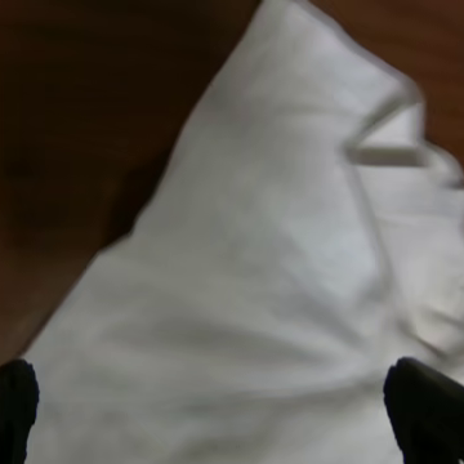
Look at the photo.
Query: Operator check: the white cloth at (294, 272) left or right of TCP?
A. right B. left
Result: A. right
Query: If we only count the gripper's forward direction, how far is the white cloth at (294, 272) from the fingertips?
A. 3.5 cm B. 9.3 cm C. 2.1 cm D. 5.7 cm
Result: B. 9.3 cm
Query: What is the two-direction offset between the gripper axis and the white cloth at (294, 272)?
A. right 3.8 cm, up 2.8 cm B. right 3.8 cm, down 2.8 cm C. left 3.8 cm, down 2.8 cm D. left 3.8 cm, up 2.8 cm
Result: B. right 3.8 cm, down 2.8 cm
